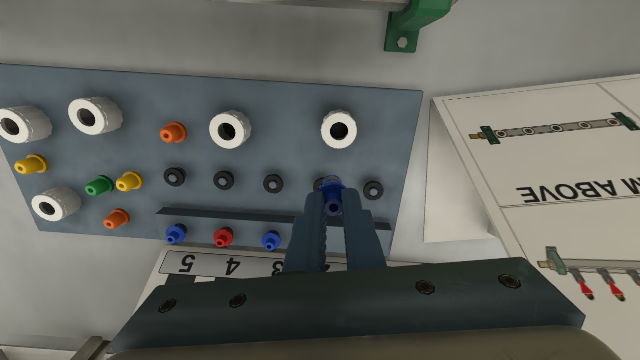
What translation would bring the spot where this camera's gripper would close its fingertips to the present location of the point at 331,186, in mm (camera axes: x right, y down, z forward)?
(-1, -11, -3)

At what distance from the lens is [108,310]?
16.80 inches

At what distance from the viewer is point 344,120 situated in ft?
0.835

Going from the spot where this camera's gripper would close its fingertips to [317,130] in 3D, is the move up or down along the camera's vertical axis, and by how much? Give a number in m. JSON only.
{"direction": "up", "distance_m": 0.072}

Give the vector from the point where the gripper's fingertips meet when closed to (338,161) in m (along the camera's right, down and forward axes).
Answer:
(0.013, -0.037, 0.136)

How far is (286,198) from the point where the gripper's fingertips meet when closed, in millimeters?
167

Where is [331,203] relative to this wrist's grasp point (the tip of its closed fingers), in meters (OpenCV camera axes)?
(-0.002, -0.001, -0.009)

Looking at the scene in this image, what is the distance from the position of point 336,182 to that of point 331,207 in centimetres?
1.6

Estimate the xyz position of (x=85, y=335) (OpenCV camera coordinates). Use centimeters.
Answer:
(-42.6, 28.2, 45.5)

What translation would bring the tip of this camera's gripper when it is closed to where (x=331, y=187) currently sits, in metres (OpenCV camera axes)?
(-0.001, -0.010, -0.002)

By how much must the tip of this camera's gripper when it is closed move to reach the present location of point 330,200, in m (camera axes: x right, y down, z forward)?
(-0.002, -0.003, -0.010)

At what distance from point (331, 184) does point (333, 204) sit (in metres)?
0.014

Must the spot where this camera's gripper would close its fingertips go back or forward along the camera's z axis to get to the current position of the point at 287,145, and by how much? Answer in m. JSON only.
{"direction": "forward", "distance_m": 0.131}

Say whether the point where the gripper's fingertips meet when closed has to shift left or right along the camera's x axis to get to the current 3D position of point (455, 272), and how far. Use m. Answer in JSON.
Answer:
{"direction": "right", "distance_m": 0.028}

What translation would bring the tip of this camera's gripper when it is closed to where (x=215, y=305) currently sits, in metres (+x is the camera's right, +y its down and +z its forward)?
(-0.037, 0.019, -0.094)

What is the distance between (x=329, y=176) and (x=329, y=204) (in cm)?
3.5

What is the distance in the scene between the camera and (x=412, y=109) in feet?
0.895

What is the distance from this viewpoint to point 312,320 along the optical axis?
0.060 meters

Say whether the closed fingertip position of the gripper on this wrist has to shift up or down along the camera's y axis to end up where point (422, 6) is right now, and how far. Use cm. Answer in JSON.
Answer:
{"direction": "up", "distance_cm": 13.8}

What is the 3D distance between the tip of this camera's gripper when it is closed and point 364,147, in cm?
14.5
